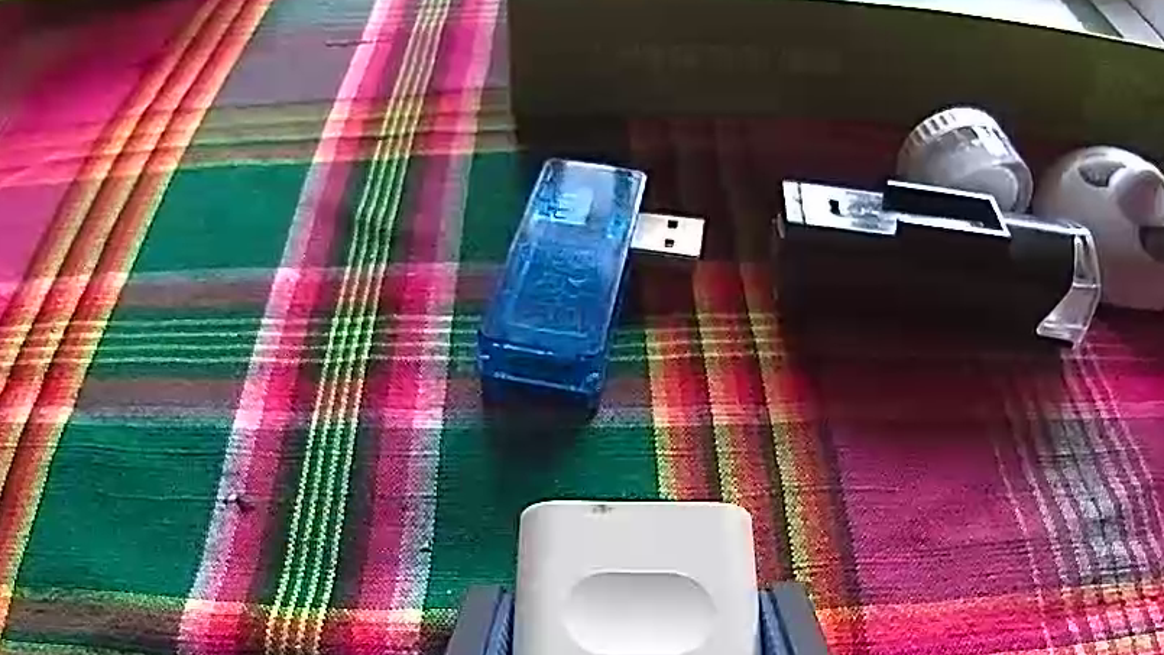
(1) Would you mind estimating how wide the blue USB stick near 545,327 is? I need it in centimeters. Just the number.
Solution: 2.1
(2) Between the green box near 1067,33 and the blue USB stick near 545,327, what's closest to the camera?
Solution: blue USB stick
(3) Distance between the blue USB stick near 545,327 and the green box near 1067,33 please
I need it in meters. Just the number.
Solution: 0.153
